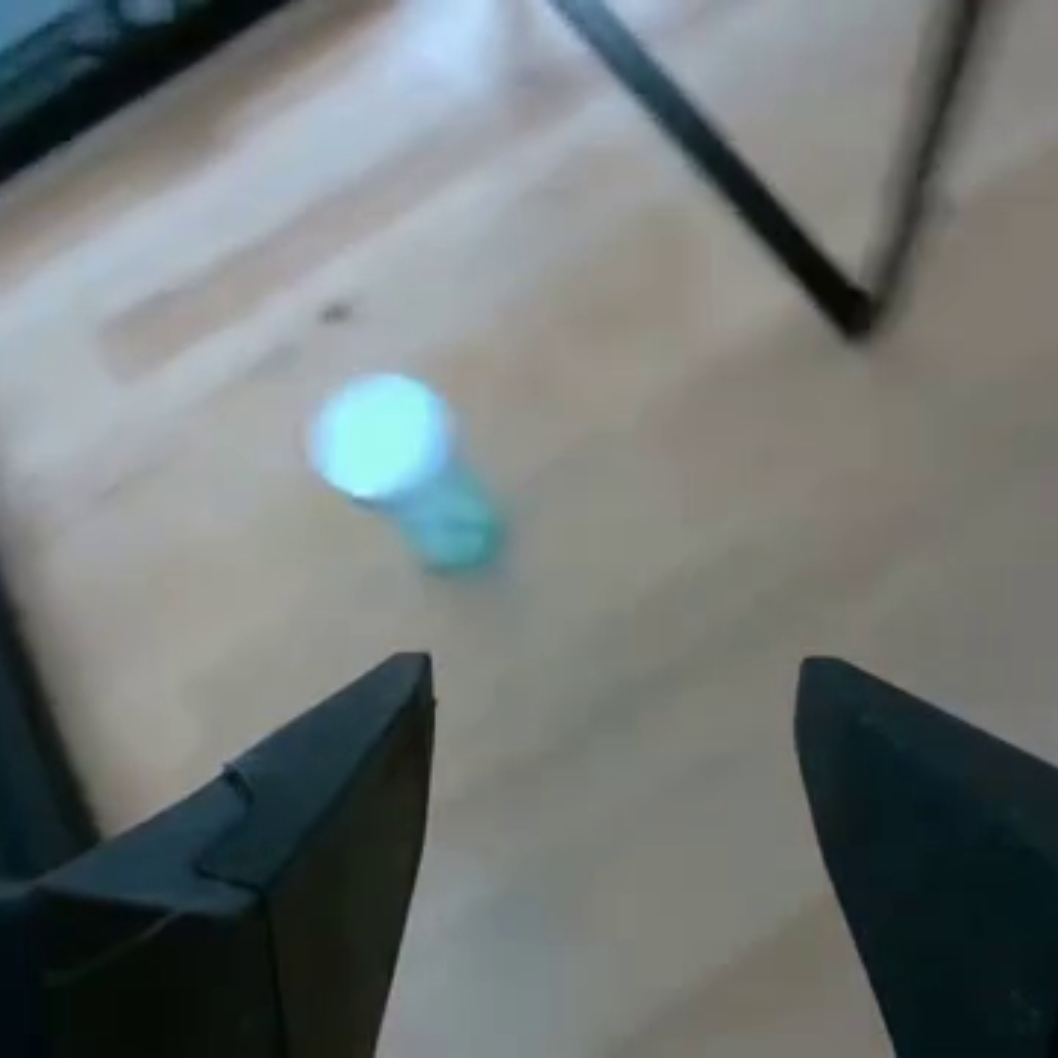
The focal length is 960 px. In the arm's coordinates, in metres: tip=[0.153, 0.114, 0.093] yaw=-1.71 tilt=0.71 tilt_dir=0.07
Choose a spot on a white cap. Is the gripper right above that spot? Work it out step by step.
White cap: pixel (401, 480)
Where the gripper would land: (684, 786)
Error right in the image ≈ -0.048 m
Error up in the image ≈ 0.052 m
Image right, in the arm's axes = (cos(yaw), sin(yaw)) = (cos(-1.71), sin(-1.71)) = (-0.139, -0.990)
Image up, in the arm's axes = (-sin(yaw), cos(yaw)) = (0.990, -0.139)
Move = error right · image right + error up · image up = -0.048 · (-0.139, -0.990) + 0.052 · (0.990, -0.139) = (0.058, 0.040) m
New position = tip + move = (0.153, 0.114) + (0.058, 0.040) = (0.211, 0.154) m
Distance to move = √(0.058² + 0.040²) = 0.070 m
Lined up (within 0.02 m)? 0.070 ≥ 0.02, so no
